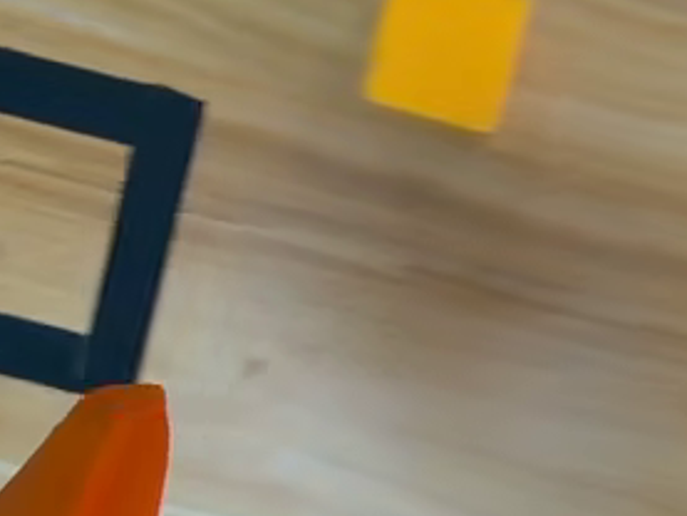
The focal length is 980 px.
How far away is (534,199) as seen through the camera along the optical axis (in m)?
0.309

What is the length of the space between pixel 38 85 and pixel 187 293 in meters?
0.079

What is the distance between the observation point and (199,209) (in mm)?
316

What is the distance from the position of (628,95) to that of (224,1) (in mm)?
129

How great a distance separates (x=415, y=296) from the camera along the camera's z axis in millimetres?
312

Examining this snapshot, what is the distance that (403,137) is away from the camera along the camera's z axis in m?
0.311

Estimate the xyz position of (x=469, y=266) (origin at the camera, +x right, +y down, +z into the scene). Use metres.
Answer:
(0.041, 0.003, 0.311)

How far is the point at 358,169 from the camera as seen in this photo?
312 millimetres

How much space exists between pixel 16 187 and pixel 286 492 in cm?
13.1

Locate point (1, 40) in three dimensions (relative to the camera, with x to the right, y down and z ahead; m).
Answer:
(-0.106, -0.067, 0.317)

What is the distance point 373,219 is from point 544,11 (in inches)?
3.27

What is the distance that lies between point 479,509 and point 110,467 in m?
0.216

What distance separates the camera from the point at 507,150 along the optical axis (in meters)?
0.309

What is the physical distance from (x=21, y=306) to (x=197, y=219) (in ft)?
0.211

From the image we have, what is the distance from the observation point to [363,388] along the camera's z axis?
0.315m

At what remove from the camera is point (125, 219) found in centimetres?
31.7

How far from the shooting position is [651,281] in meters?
0.308

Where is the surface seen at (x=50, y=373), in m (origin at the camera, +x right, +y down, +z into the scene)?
(-0.095, 0.038, 0.321)
